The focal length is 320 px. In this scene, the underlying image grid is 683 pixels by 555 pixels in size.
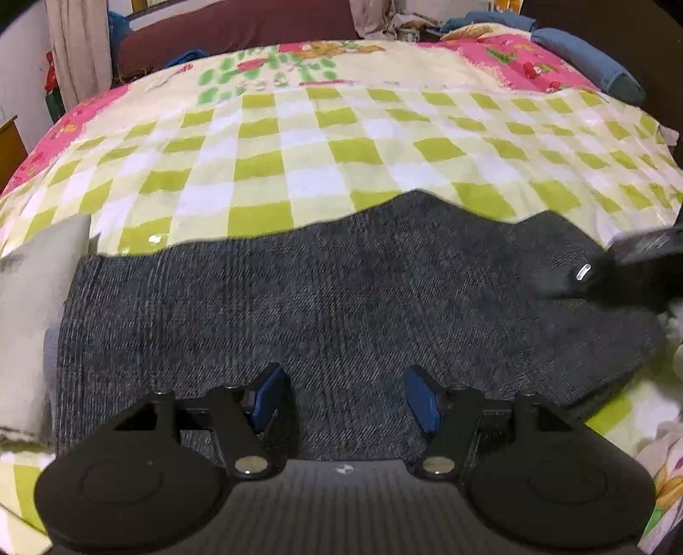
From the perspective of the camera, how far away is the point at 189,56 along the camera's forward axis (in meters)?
1.199

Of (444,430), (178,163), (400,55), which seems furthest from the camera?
(400,55)

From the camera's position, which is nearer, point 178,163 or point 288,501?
point 288,501

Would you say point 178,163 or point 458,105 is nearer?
point 178,163

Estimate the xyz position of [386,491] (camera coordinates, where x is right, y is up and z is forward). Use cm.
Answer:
(0.8, -3.8, 5.2)

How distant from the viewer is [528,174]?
330 millimetres

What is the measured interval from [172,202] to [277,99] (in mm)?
299

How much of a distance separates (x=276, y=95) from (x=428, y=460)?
0.565 metres

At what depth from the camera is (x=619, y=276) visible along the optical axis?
15.1 centimetres

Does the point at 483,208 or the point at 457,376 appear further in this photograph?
the point at 483,208

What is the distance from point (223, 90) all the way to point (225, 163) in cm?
34.8

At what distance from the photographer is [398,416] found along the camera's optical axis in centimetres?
14.8

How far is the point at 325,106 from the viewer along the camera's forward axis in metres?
0.426

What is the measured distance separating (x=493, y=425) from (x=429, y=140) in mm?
374

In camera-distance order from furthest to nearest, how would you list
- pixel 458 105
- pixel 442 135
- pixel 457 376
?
pixel 458 105, pixel 442 135, pixel 457 376

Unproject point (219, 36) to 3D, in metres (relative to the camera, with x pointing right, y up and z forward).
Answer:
(-0.779, 1.581, 1.355)

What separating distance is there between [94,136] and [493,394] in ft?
2.450

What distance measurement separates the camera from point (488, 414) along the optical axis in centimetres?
8.8

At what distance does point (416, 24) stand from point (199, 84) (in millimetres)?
1660

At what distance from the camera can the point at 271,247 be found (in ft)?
0.647

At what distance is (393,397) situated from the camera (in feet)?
0.507

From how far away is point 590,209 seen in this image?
29.2 centimetres

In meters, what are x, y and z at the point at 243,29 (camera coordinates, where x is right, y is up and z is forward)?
(-0.630, 1.622, 1.366)
